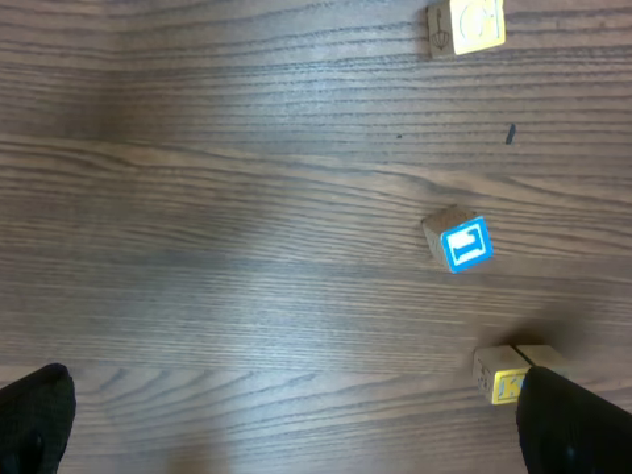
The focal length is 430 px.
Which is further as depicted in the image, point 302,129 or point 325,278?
point 325,278

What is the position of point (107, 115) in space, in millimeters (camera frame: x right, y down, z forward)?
(-125, -73, 247)

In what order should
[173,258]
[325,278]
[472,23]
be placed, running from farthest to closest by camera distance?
[325,278]
[173,258]
[472,23]

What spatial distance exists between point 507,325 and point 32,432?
34.1 centimetres

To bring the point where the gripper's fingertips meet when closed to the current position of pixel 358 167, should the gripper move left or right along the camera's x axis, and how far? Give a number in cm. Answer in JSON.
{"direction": "right", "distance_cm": 3.4}

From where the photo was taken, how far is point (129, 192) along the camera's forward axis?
264mm

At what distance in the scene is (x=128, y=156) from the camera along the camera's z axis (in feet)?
0.84

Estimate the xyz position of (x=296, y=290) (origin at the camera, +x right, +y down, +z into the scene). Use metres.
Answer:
(-0.014, 0.038, 0.305)

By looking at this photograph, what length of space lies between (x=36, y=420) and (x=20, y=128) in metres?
0.23

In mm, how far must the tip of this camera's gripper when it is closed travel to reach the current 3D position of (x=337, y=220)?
205

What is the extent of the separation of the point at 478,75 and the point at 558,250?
0.15 metres

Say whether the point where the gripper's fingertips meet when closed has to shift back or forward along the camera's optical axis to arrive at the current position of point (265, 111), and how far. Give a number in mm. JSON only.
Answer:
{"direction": "forward", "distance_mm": 168}

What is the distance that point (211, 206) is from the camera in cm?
27.5

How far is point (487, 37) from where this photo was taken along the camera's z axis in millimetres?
241

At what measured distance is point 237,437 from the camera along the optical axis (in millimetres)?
338

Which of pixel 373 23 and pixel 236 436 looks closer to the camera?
pixel 373 23

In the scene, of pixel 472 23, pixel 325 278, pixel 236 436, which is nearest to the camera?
pixel 472 23

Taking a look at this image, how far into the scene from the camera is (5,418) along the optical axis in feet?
0.23

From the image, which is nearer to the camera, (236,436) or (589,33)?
(589,33)

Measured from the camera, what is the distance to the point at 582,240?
13.10 inches

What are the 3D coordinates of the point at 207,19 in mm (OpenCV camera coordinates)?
(-63, -125, 242)

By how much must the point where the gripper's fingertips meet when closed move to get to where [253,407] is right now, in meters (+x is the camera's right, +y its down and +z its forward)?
(-0.042, 0.100, 0.236)

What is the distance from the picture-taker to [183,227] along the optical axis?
0.28m

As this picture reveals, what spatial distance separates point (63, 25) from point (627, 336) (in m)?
0.47

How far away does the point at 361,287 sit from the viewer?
0.31 meters

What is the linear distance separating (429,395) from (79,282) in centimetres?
28.3

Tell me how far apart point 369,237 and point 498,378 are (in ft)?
0.47
